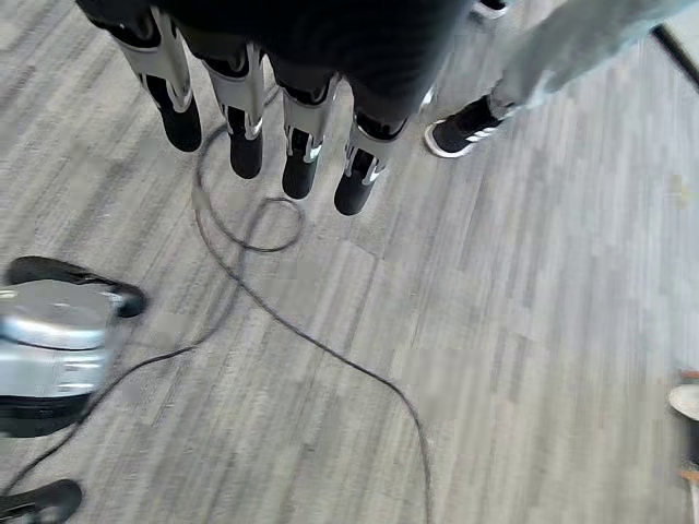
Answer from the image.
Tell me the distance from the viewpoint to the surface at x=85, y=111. 66.5 centimeters
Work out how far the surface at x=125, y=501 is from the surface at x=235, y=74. 67.6 centimeters
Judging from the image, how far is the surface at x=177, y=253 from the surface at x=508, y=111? 81.4 centimeters
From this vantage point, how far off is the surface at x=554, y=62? 68.6 centimeters
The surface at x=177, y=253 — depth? 65.6 centimeters
